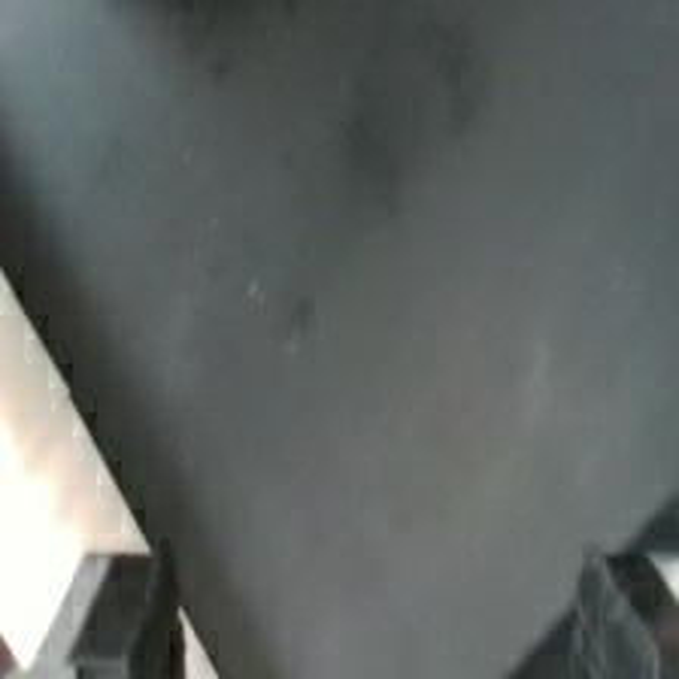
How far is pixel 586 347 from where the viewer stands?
15.4cm

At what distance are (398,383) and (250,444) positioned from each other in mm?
48

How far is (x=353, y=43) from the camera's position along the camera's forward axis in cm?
13.5

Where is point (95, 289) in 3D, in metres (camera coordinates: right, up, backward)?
(-0.073, 0.007, -0.141)

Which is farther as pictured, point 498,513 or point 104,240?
point 498,513

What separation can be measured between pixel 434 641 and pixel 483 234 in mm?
80

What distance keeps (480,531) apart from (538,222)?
60 millimetres

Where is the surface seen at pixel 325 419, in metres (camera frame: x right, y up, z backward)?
(-0.006, -0.015, -0.152)

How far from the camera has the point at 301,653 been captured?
0.537 ft

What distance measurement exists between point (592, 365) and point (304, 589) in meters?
0.103

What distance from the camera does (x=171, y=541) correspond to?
15.4 cm

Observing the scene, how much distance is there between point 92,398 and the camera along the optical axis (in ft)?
0.478

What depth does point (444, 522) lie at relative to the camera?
0.160 metres

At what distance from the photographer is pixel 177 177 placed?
13.7 cm

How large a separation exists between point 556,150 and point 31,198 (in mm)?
152

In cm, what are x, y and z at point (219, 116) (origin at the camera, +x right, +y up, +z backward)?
(-3.5, 3.5, -13.6)

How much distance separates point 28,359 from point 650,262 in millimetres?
187

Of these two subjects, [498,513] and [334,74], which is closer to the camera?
[334,74]

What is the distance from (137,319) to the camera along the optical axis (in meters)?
0.143

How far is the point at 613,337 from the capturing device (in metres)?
0.154
